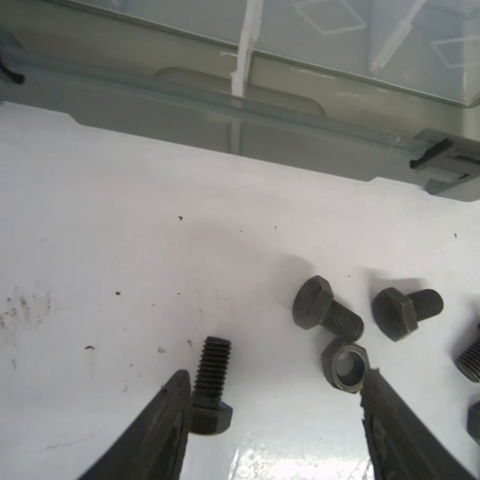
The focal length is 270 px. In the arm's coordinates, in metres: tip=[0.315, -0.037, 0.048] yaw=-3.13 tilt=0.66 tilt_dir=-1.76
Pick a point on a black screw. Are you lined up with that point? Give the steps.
Black screw: pixel (210, 386)
Where the gripper would land if lowered vertically: (262, 358)
Error right in the image ≈ -0.024 m
Error up in the image ≈ -0.007 m
Image right, in the arm's axes = (cos(yaw), sin(yaw)) = (cos(-3.13), sin(-3.13)) = (-1.000, -0.012)
Image up, in the arm's axes = (-sin(yaw), cos(yaw)) = (0.012, -1.000)
Move = error right * image right + error up * image up = -0.024 * (-1.000, -0.012) + (-0.007) * (0.012, -1.000) = (0.024, 0.007) m
Goal = tip + move = (0.315, -0.037) + (0.024, 0.007) = (0.339, -0.030) m
Distance to move = sqrt(0.024^2 + 0.007^2) = 0.025 m
Lined up (within 0.02 m)? 0.025 >= 0.02, so no
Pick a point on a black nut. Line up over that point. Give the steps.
Black nut: pixel (349, 368)
Where the gripper would land if lowered vertically: (262, 358)
Error right in the image ≈ 0.045 m
Error up in the image ≈ -0.007 m
Image right, in the arm's axes = (cos(yaw), sin(yaw)) = (cos(-3.13), sin(-3.13)) = (-1.000, -0.012)
Image up, in the arm's axes = (-sin(yaw), cos(yaw)) = (0.012, -1.000)
Move = error right * image right + error up * image up = 0.045 * (-1.000, -0.012) + (-0.007) * (0.012, -1.000) = (-0.045, 0.006) m
Goal = tip + move = (0.315, -0.037) + (-0.045, 0.006) = (0.270, -0.031) m
Distance to move = sqrt((-0.045)^2 + 0.006^2) = 0.045 m
Already lined up (within 0.02 m)? 0.045 >= 0.02, so no
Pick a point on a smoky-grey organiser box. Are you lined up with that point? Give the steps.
Smoky-grey organiser box: pixel (272, 137)
Where the gripper would land if lowered vertically: (262, 358)
Error right in the image ≈ 0.000 m
Error up in the image ≈ 0.093 m
Image right, in the arm's axes = (cos(yaw), sin(yaw)) = (cos(-3.13), sin(-3.13)) = (-1.000, -0.012)
Image up, in the arm's axes = (-sin(yaw), cos(yaw)) = (0.012, -1.000)
Move = error right * image right + error up * image up = 0.000 * (-1.000, -0.012) + 0.093 * (0.012, -1.000) = (0.001, -0.093) m
Goal = tip + move = (0.315, -0.037) + (0.001, -0.093) = (0.316, -0.130) m
Distance to move = sqrt(0.001^2 + (-0.093)^2) = 0.093 m
Lined up (within 0.02 m)? 0.093 >= 0.02, so no
